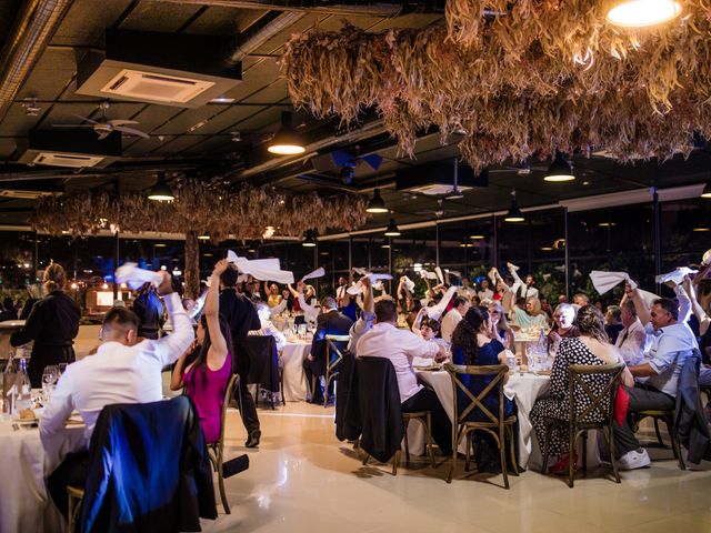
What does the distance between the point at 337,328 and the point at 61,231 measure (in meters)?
8.86

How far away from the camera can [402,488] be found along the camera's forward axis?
5.66 m

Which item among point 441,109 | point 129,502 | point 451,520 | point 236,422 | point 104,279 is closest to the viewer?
point 129,502

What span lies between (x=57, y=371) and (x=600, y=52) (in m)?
4.23

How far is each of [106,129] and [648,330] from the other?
635 cm

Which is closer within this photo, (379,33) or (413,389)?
(379,33)

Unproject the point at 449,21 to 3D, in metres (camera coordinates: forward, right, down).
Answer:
(4.07, 0.54, -1.42)

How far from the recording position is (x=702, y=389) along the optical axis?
7.24 meters

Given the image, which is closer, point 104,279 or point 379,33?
point 379,33

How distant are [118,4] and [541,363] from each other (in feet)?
15.8

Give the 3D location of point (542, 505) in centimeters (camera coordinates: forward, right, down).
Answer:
(514, 137, 175)

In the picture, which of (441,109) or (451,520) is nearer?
(451,520)

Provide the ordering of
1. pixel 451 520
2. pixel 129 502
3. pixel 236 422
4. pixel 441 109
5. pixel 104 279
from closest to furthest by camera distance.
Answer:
pixel 129 502
pixel 451 520
pixel 441 109
pixel 236 422
pixel 104 279

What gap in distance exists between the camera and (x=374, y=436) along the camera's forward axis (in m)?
5.92

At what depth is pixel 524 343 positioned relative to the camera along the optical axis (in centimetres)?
963

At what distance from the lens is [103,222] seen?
50.8ft

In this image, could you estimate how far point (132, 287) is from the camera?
4406mm

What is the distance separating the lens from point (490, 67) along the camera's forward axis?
191 inches

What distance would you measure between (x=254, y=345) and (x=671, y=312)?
4.73 m

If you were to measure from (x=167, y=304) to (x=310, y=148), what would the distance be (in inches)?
224

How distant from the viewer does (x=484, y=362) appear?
592 cm

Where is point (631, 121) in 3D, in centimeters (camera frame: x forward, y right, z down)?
(662, 260, -137)

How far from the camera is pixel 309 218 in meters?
15.4
